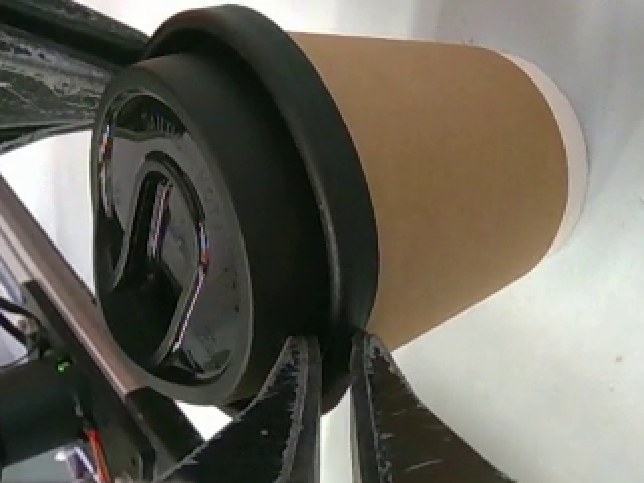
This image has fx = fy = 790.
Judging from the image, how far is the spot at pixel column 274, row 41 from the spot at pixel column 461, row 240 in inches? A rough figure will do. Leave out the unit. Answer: 2
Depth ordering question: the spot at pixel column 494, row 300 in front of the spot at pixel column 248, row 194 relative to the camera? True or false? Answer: False
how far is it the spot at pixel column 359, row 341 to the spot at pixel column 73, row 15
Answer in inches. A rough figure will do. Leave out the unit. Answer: 4
